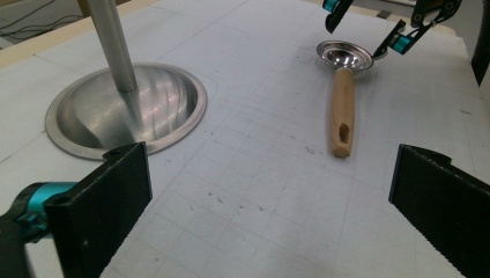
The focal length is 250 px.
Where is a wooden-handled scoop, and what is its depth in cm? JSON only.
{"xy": [342, 101], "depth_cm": 25.8}
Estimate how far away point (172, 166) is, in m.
0.203
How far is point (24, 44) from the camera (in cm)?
33.2
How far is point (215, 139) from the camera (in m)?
0.228
